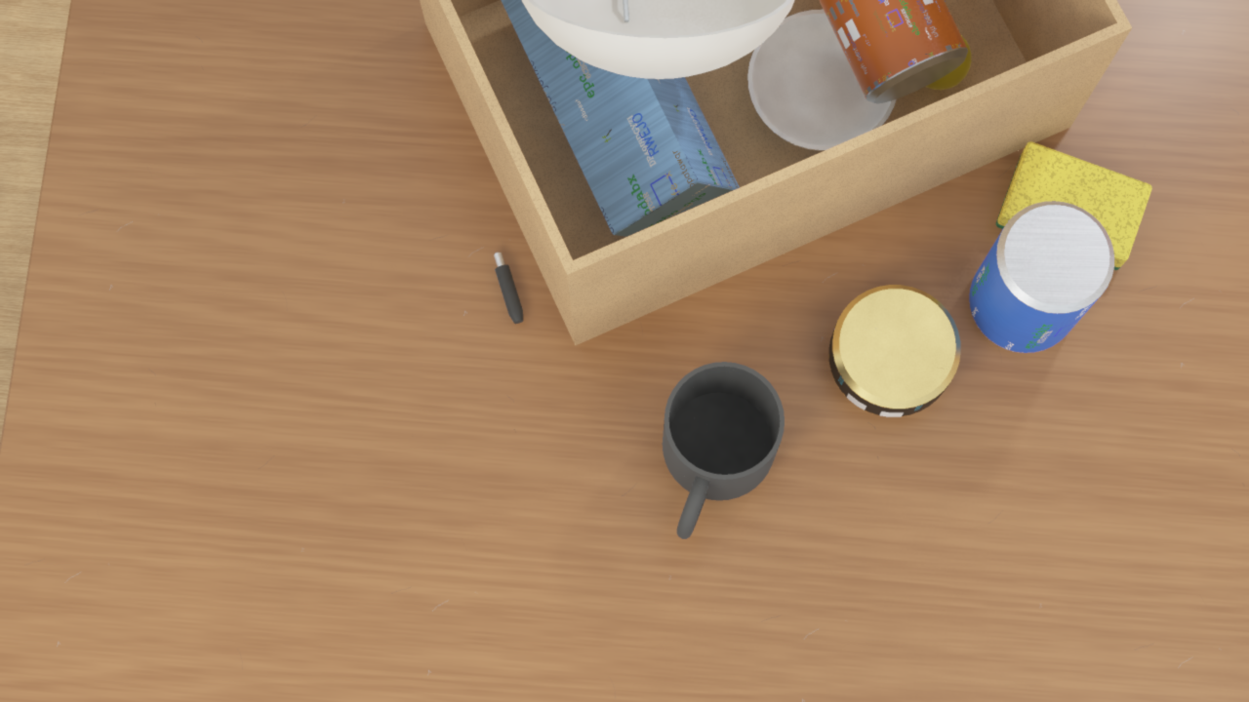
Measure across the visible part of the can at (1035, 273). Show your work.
Actual size ≈ 7.1 cm
Opposite edges: (994, 242), (1086, 311)
Apparent size = sqrt((1086 - 994)^2 + (311 - 242)^2) = 115 px
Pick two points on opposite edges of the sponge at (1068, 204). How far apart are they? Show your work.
Actual size ≈ 9.1 cm
Opposite edges: (1010, 183), (1137, 229)
Apparent size = sqrt((1137 - 1010)^2 + (229 - 183)^2) = 135 px
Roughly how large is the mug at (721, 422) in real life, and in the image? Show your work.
Actual size ≈ 8.9 cm
Opposite edges: (711, 364), (735, 497)
Apparent size = sqrt((735 - 711)^2 + (497 - 364)^2) = 135 px
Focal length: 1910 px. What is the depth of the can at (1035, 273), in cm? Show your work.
Distance = focal length * actual size / apparent size = 1910 * 7.1 / 115 = 117.9 cm
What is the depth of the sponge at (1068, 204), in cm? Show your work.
Distance = focal length * actual size / apparent size = 1910 * 9.1 / 135 = 128.7 cm
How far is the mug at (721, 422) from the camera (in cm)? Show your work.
Distance = focal length * actual size / apparent size = 1910 * 8.9 / 135 = 125.9 cm
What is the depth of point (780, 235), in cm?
126.6
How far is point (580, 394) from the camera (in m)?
1.29
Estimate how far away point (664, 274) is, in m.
1.23
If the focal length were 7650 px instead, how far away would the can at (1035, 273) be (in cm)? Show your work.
Distance = focal length * actual size / apparent size = 7650 * 7.1 / 115 = 472.3 cm
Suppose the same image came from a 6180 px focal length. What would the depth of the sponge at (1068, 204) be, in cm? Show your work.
Distance = focal length * actual size / apparent size = 6180 * 9.1 / 135 = 416.6 cm
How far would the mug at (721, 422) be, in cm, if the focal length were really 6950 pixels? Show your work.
Distance = focal length * actual size / apparent size = 6950 * 8.9 / 135 = 458.2 cm
